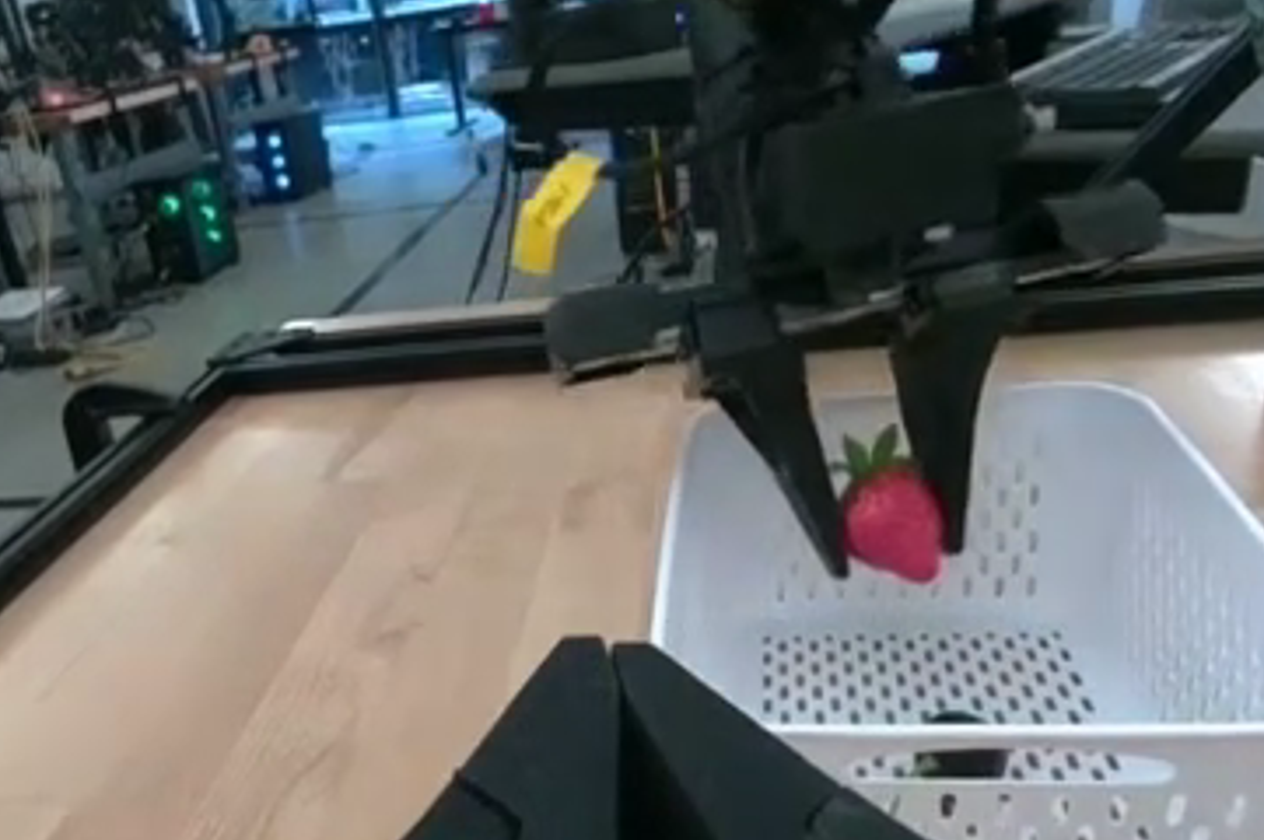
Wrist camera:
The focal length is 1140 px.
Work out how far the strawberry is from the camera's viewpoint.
33.1 centimetres or so.
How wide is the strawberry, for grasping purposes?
I'd put it at 2.6 centimetres.
